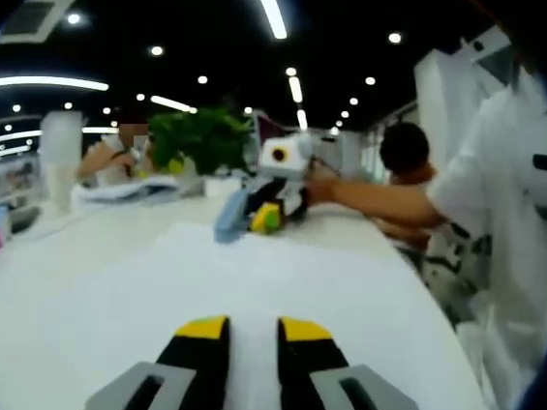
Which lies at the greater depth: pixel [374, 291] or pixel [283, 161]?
Pixel [283, 161] is the farther one.

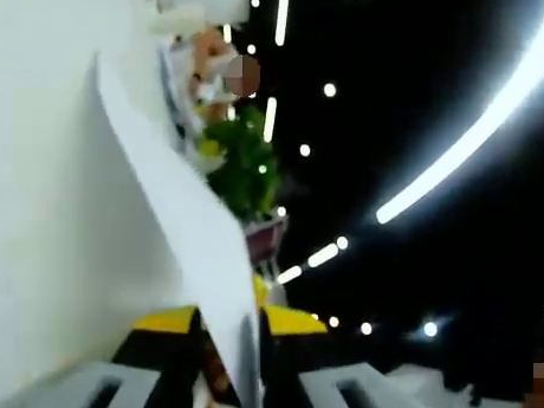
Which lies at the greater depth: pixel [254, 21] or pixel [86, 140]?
Pixel [254, 21] is the farther one.

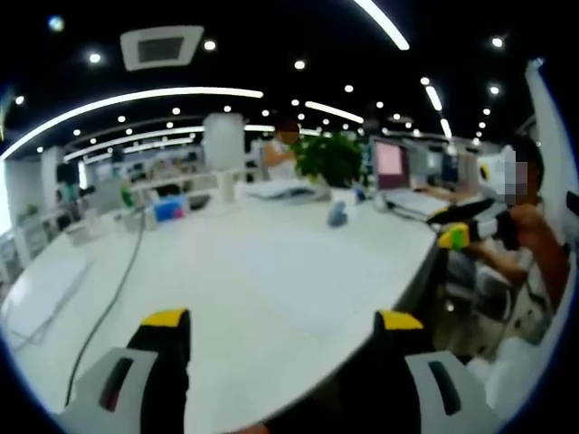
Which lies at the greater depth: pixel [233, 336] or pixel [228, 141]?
Pixel [228, 141] is the farther one.

